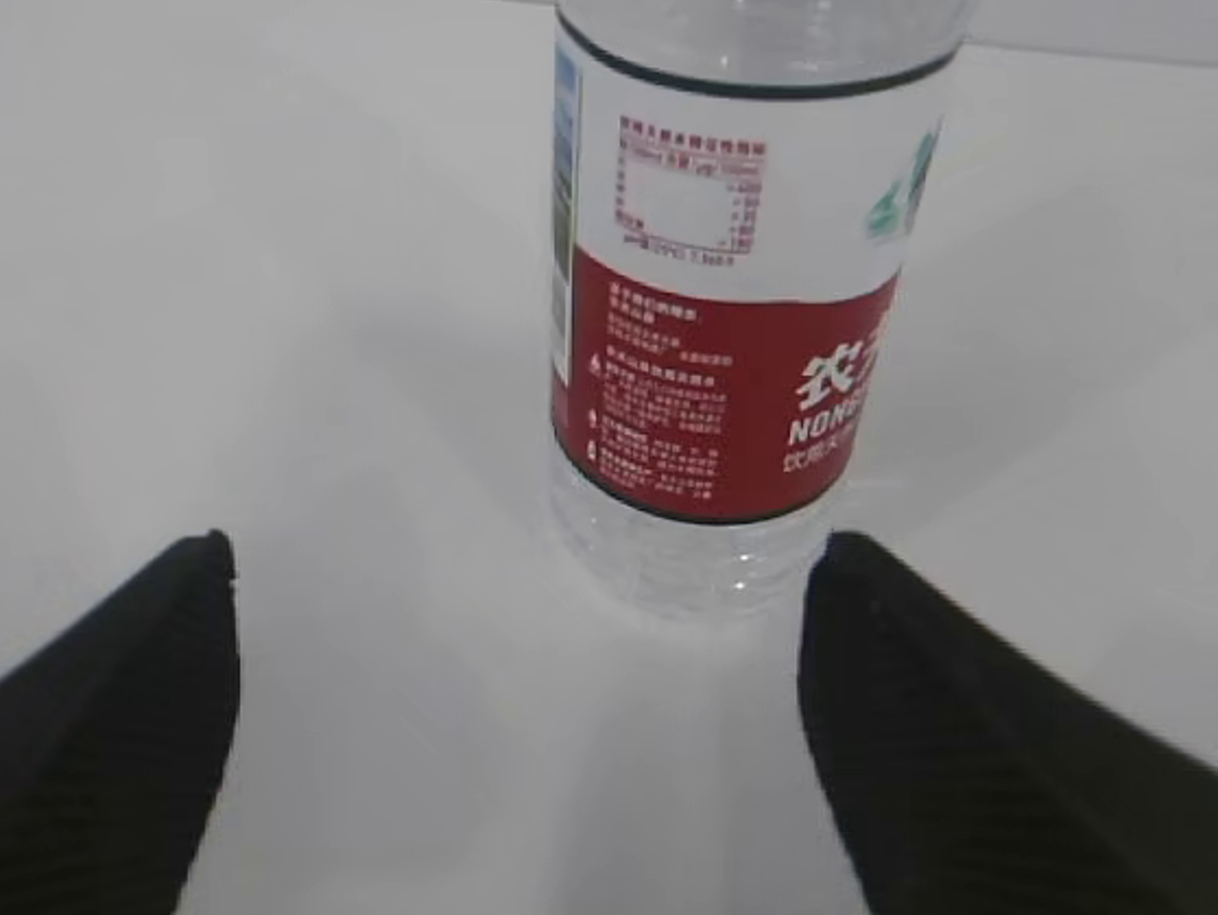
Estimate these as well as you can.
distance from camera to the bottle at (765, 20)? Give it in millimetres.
143
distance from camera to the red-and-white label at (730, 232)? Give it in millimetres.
161
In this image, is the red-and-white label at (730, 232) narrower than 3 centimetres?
no
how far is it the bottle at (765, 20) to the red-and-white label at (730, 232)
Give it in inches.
1.3
